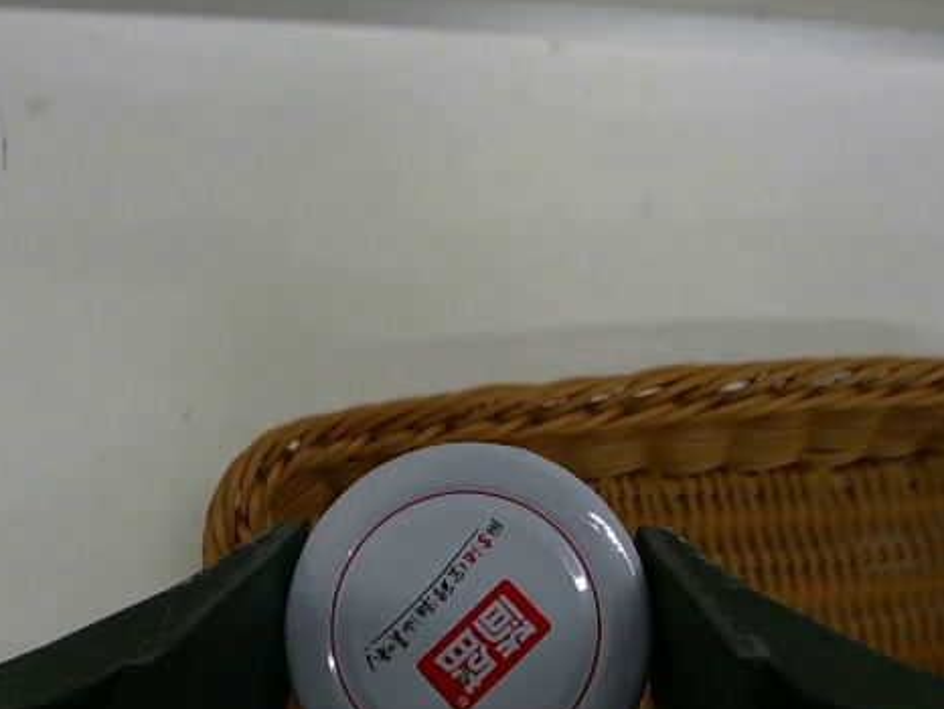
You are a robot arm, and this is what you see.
**What size is the red label along its longest edge? (Unit: cm)**
1.8 cm

